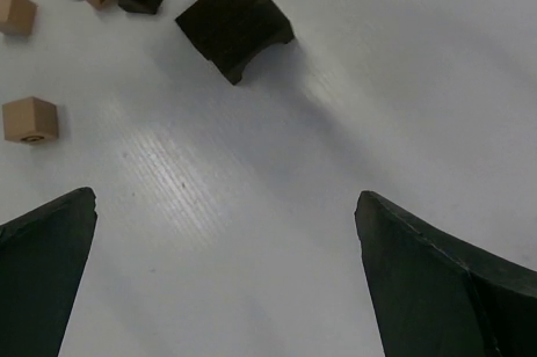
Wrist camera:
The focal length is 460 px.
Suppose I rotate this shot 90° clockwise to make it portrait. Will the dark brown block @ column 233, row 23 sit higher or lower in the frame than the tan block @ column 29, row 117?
lower

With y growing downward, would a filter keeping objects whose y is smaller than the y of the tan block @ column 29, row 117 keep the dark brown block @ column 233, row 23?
yes

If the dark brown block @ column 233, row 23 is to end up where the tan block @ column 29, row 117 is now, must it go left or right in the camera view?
left

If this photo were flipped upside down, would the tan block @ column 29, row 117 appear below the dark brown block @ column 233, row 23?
no

